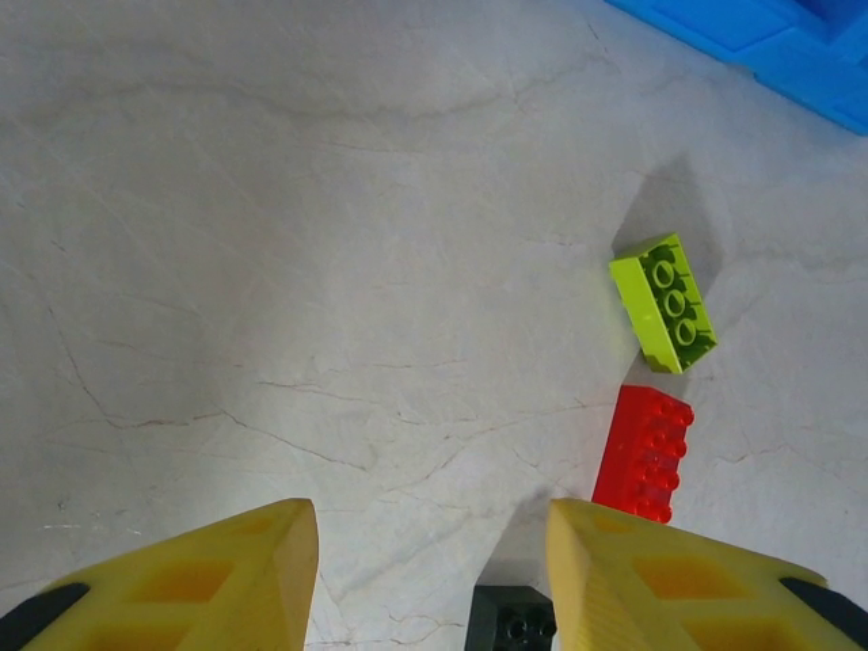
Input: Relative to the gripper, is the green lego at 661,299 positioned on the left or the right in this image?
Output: right
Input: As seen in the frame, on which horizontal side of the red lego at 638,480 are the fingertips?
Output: left
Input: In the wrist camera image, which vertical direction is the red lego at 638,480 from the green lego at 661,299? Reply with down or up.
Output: down
